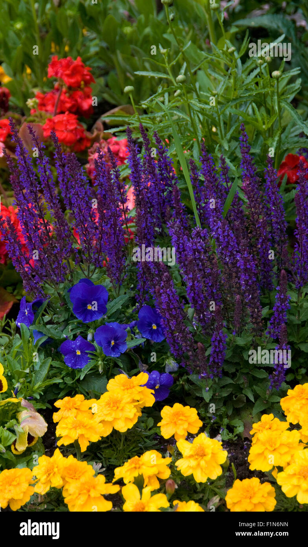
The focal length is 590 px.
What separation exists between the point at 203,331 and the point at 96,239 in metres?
0.70

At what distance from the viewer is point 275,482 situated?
231cm

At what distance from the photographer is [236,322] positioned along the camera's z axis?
2.46m

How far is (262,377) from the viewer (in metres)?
2.60

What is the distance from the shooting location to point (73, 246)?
2.95 meters

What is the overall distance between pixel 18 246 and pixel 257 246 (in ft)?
3.58

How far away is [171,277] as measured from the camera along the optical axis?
93.7 inches

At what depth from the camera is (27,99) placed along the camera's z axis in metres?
5.47

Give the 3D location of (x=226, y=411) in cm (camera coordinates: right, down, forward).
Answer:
(33, 63, 268)

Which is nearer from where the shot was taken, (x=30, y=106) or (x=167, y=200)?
(x=167, y=200)

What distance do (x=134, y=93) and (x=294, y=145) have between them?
83.1 inches

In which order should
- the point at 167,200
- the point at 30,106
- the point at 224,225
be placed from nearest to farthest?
the point at 224,225 < the point at 167,200 < the point at 30,106

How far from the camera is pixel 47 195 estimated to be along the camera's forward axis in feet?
8.73

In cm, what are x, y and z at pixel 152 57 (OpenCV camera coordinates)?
(-1, -181, 494)

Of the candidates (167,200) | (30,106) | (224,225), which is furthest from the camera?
(30,106)

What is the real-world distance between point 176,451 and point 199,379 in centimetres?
33

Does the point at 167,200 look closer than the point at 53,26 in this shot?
Yes

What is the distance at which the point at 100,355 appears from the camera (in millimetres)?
2600

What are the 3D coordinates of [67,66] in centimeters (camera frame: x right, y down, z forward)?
(-67, -160, 454)

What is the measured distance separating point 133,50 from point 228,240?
3.18 m

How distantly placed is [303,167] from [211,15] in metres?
1.84

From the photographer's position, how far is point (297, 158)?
355 cm
